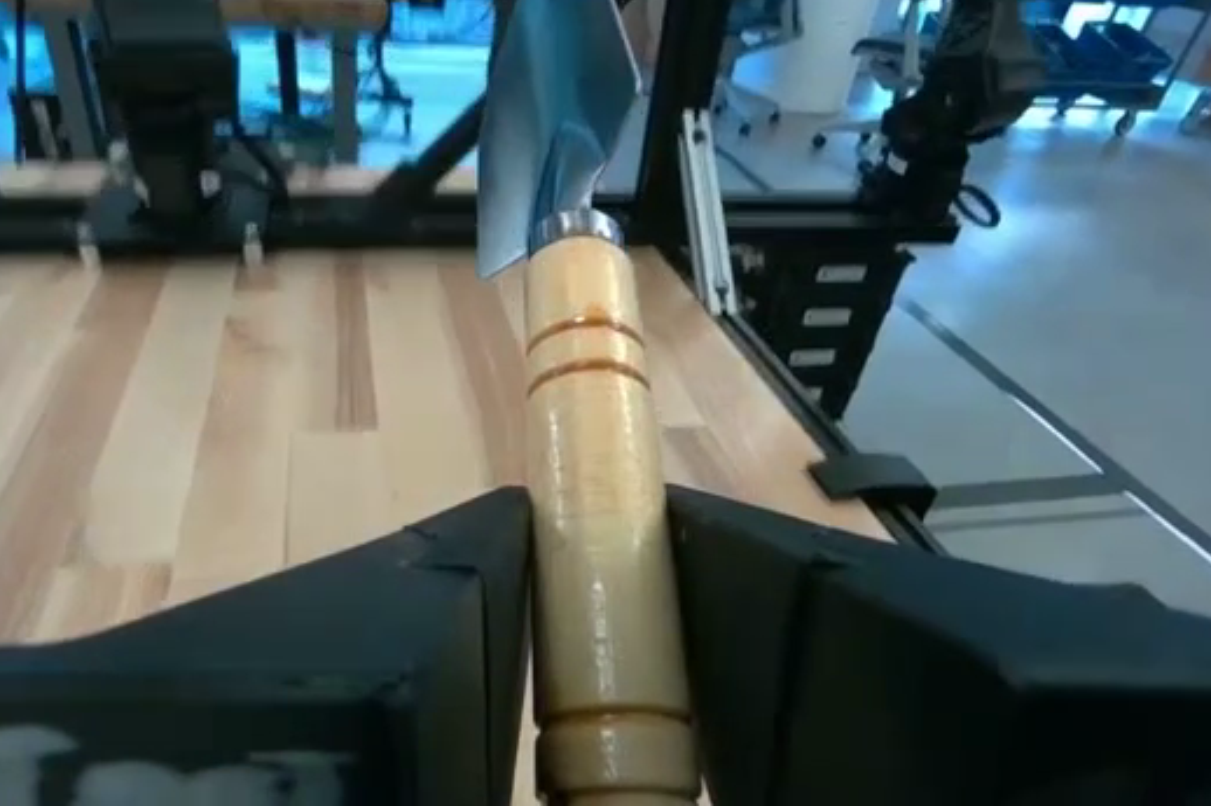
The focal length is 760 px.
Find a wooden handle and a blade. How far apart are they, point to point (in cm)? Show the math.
Wooden handle: pixel (609, 643), depth ≈ 8.3 cm
Blade: pixel (562, 89), depth ≈ 13.2 cm
Difference in the image plane ≈ 8.1 cm
Depth difference = 13.2 - 8.3 = 4.9 cm
Total distance = √(difference in the image plane² + depth difference²) = √(8.1² + 4.9²) = 9.5 cm
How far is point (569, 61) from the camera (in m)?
0.133
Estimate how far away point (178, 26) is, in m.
0.463
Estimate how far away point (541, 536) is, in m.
0.094
